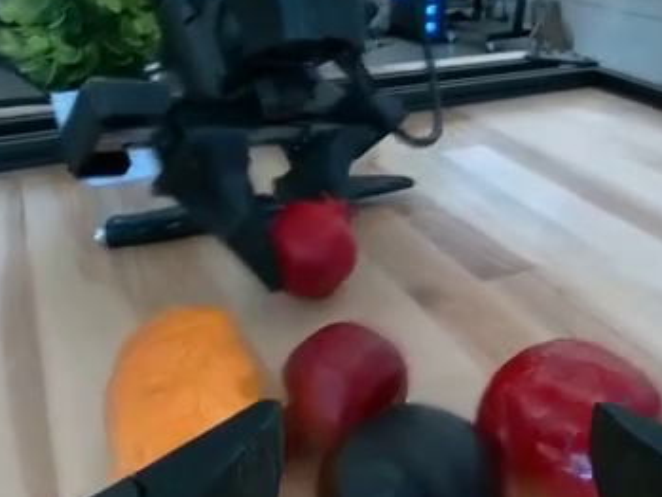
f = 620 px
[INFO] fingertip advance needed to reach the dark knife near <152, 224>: 26.8 centimeters
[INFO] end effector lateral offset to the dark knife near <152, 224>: 14.6 centimeters to the left
